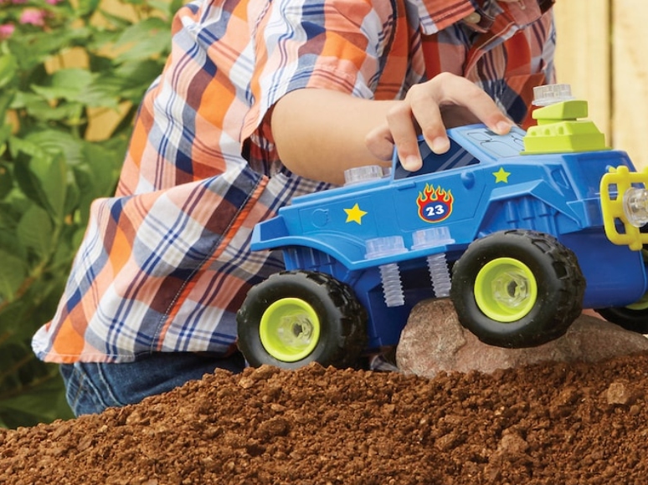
Not the length, the width: how wide is the blue truck body? No need to be exact.
about 141 mm
Quick one: depth of the black rubber tire @ (547, 280)? No need to be exact.
about 1030 mm
Not the pixel distance, the real one: how far is the blue truck body @ (465, 211) from the toy monster truck @ (480, 245)? No need to be exact.
about 37 mm
